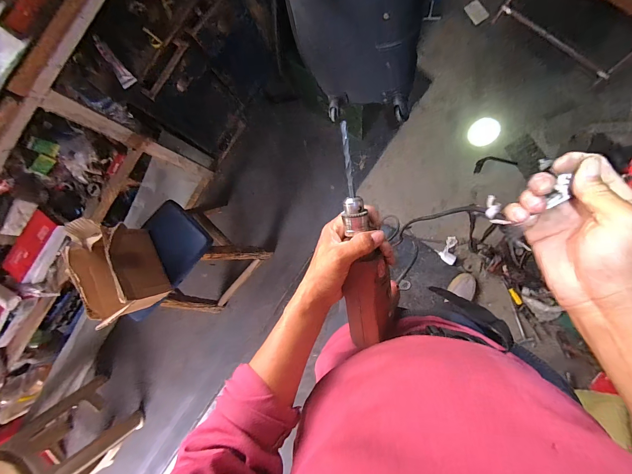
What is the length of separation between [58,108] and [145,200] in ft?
1.41

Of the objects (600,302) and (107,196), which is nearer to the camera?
(600,302)

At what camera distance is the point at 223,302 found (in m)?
1.21

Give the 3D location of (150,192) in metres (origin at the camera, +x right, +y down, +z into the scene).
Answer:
(-0.584, -0.157, 1.021)

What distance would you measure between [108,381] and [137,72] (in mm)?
1228

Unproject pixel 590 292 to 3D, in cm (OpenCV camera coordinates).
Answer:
(22.3, 4.6, 23.5)

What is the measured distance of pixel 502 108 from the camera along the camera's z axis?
1128 mm

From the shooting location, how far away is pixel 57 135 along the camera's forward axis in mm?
786

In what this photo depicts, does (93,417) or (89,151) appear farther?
(93,417)

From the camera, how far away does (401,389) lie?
0.25 metres

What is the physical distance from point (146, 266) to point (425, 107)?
1144 mm

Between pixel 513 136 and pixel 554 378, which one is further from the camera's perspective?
pixel 513 136

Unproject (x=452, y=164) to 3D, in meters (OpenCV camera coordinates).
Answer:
(0.563, -0.299, 1.187)

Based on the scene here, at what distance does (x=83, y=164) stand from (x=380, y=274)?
959 millimetres

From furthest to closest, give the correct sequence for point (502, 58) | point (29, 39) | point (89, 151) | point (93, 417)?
point (93, 417) → point (502, 58) → point (89, 151) → point (29, 39)

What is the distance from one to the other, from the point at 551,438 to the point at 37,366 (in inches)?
60.34

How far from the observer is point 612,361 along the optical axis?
23.9cm

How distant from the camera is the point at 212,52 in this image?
0.86 meters

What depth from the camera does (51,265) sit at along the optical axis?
916mm

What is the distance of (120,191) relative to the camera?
0.95 meters

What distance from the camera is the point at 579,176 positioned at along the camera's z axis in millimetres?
248

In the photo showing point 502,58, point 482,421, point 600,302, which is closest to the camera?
point 482,421

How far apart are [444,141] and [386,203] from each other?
13.59 inches
